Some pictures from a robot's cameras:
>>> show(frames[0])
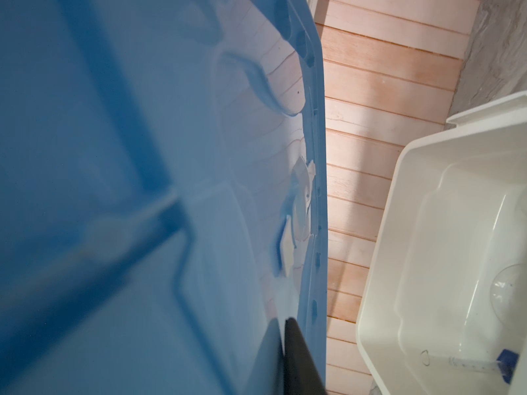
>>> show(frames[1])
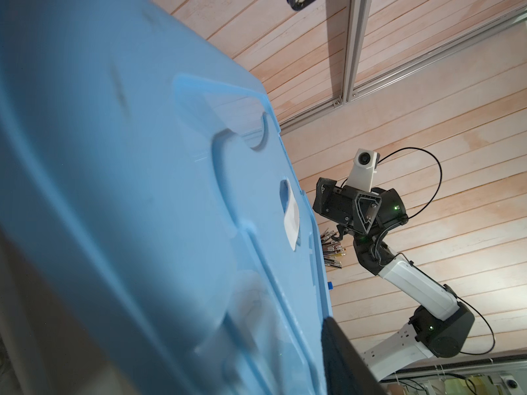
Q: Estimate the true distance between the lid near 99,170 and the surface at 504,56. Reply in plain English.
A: 1120mm
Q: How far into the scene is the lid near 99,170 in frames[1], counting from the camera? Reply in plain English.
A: 46mm.
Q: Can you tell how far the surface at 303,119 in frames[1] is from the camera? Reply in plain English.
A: It's 875mm away.
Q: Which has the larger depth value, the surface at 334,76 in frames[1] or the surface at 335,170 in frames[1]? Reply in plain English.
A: Probably the surface at 335,170 in frames[1].
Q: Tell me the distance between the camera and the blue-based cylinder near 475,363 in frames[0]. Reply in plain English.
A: Close to 322mm.
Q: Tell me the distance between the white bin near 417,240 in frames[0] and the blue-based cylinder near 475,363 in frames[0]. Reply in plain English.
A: Straight line: 192mm.
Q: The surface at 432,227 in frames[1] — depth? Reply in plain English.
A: Around 801mm.
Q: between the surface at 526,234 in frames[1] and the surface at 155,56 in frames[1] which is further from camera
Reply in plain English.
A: I think the surface at 526,234 in frames[1].
